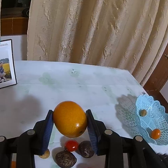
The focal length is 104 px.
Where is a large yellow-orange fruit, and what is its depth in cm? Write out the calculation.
Pixel: (70, 119)
Edge pixels: (55, 127), (84, 111)
Size in pixels = √((84 − 55)² + (127 − 111)²) = 33 px
Physical size ≈ 3.4 cm
Distance = focal length × physical size / size in pixels = 104 × 3.4 / 33 = 10.7 cm
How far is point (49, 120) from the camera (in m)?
0.10
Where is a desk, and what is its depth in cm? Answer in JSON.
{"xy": [54, 89], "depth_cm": 33.0}
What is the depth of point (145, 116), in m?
0.32
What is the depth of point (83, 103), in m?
0.31
